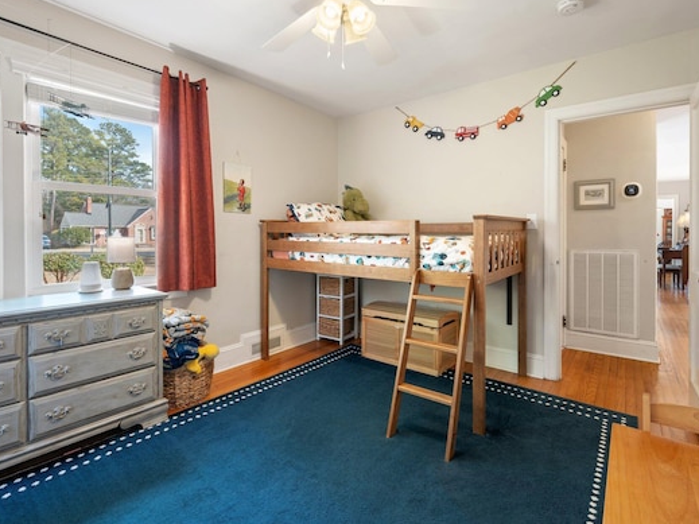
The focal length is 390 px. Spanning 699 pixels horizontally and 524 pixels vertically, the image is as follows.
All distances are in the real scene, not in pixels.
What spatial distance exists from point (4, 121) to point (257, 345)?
7.42 feet

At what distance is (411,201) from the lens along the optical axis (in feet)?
12.5

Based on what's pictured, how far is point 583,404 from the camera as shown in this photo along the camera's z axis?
2.46 m

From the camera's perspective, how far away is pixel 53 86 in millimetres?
2474

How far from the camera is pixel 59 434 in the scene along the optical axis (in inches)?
79.1

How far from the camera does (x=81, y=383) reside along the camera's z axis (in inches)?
82.1

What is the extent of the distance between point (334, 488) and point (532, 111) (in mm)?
2954

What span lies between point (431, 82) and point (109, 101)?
2388 millimetres

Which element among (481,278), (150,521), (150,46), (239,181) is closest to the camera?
(150,521)

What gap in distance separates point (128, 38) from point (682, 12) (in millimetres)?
3426

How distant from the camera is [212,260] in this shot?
10.1 ft

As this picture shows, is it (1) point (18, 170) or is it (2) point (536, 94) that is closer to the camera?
(1) point (18, 170)

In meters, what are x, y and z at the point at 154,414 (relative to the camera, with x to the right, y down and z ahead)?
(-1.14, 0.89, 2.34)

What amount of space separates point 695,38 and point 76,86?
387cm

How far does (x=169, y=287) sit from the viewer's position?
2.87m

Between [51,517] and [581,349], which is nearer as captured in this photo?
[51,517]

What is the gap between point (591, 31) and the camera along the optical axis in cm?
244

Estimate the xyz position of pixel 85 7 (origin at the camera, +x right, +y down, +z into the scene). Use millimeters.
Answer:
(-1528, -1478, 2415)

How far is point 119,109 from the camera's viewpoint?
274 centimetres

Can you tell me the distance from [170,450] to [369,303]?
7.17 feet

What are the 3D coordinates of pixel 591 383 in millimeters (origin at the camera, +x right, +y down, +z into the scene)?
(1833, 916, 2837)

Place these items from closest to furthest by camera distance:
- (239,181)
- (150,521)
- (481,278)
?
(150,521), (481,278), (239,181)

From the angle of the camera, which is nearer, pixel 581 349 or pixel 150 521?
pixel 150 521
